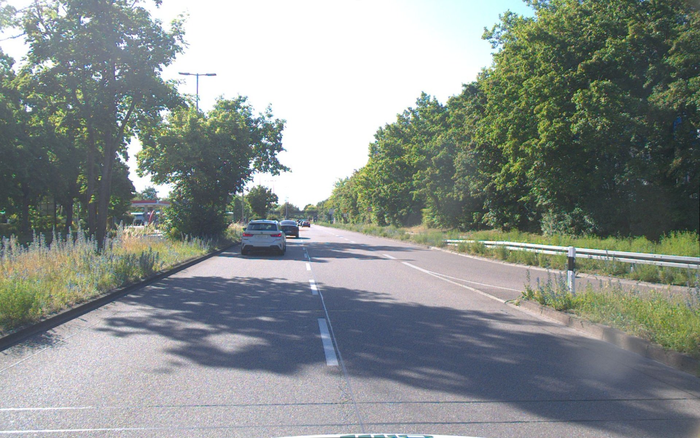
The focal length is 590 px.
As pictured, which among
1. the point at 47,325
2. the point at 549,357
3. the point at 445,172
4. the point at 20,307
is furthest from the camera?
the point at 445,172

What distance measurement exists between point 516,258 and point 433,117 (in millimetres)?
28016

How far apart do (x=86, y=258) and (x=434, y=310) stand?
8.87 m

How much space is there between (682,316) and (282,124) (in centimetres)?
3814

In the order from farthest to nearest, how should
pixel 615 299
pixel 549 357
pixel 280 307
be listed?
pixel 280 307 → pixel 615 299 → pixel 549 357

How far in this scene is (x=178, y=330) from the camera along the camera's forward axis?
8033mm

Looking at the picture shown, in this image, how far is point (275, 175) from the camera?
46.9 meters

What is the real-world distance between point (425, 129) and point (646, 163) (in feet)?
87.7

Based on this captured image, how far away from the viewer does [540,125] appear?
27.9 m

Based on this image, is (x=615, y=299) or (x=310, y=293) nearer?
(x=615, y=299)

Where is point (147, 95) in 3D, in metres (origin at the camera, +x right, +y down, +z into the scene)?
(-6.23, -3.42, 17.66)

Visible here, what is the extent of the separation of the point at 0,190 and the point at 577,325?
4668 cm

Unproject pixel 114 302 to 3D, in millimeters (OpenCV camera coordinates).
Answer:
(-4323, 1478, 10542)

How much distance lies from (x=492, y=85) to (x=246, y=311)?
27.3 m

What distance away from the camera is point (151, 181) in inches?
1298

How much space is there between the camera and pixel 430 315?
31.5 ft

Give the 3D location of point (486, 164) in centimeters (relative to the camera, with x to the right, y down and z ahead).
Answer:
(842, -310, 3790)

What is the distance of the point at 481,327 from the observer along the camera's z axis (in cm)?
853

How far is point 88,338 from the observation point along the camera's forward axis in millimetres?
7412

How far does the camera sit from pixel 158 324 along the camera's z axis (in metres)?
8.51

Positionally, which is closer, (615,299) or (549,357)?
(549,357)

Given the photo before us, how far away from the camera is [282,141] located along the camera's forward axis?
45659 millimetres

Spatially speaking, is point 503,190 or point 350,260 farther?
point 503,190
